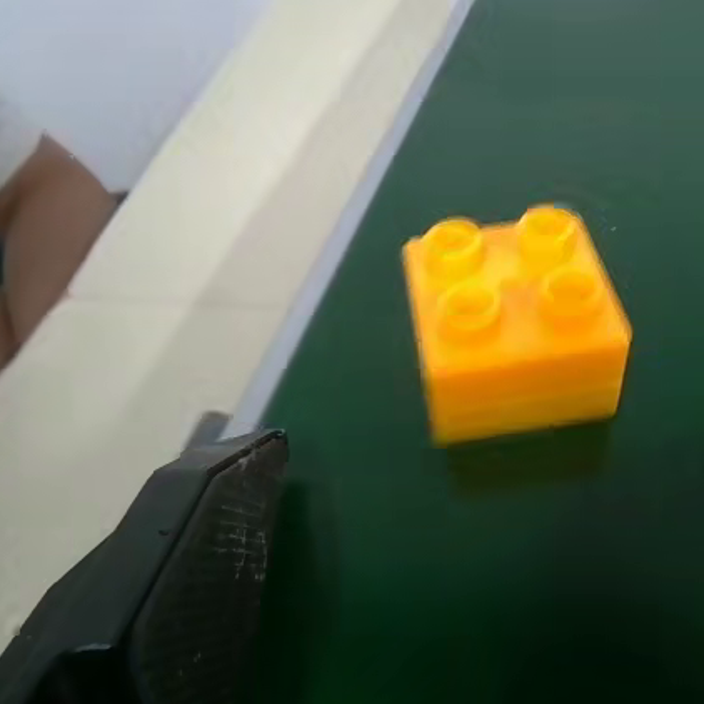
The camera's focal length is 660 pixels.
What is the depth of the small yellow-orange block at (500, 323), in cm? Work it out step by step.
Actual size ≈ 3.1 cm
Endpoints: (416, 338), (620, 303)
Apparent size = √((620 − 416)² + (338 − 303)²) = 207 px
Distance = focal length × actual size ÷ apparent size = 660 × 3.1 ÷ 207 = 9.9 cm
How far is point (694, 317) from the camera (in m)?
0.12
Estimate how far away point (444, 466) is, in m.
0.11
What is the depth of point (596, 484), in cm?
10.2
